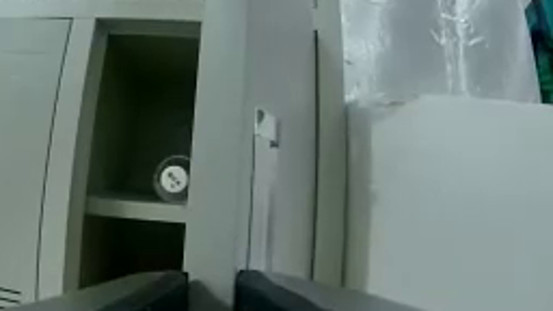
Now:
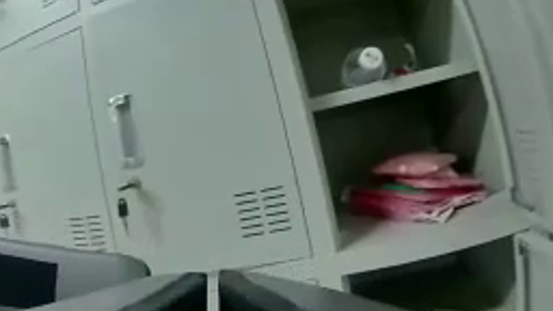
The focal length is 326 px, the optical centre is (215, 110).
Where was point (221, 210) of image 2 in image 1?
out of view
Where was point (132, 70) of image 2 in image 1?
out of view
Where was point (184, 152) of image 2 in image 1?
out of view
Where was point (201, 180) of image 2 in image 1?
out of view
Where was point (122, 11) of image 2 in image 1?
out of view
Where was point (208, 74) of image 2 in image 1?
out of view
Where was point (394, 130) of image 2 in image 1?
hidden
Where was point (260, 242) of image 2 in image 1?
out of view
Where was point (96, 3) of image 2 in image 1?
out of view
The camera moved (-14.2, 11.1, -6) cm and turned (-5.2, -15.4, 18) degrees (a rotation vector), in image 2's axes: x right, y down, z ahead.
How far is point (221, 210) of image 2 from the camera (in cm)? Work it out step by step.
Match in image 1: out of view, so can't triangulate
Estimated depth ≈ 43.2 cm
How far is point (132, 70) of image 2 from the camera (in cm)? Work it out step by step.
Match in image 1: out of view, so can't triangulate
Estimated depth ≈ 49.2 cm
